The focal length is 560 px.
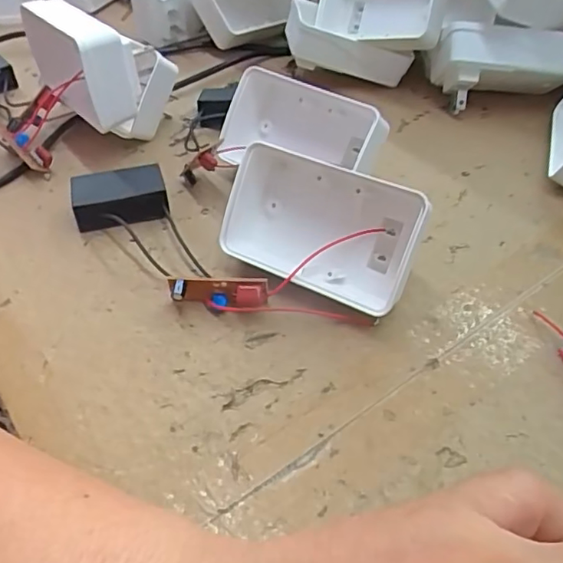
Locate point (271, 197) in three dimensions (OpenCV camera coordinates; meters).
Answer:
(-0.005, -0.042, 0.280)

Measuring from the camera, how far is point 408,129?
1.242 feet

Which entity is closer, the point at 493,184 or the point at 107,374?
the point at 107,374

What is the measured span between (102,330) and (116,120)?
0.139 m

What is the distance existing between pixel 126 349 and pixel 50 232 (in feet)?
0.324

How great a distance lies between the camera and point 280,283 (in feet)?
0.848

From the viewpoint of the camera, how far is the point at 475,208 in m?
0.311

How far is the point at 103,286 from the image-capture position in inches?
10.72

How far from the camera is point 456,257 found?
0.286m

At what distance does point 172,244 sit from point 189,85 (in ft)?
0.579

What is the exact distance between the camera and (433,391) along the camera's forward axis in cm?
22.9

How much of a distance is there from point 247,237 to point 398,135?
0.504 ft

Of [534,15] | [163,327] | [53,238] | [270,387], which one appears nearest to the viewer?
[270,387]

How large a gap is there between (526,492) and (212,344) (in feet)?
0.475

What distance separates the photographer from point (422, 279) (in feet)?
0.898

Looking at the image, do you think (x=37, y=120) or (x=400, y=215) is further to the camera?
(x=37, y=120)

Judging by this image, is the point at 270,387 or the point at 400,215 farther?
the point at 400,215

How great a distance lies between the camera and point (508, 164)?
33.9 cm

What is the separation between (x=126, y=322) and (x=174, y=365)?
0.115ft

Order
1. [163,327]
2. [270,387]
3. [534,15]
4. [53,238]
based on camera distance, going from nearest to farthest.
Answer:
[270,387] < [163,327] < [53,238] < [534,15]

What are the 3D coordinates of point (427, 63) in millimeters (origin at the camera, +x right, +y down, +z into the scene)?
(107, -161, 413)

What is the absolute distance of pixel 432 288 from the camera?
27.1 cm

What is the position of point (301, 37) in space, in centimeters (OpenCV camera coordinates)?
(1.4, -17.2, 39.6)
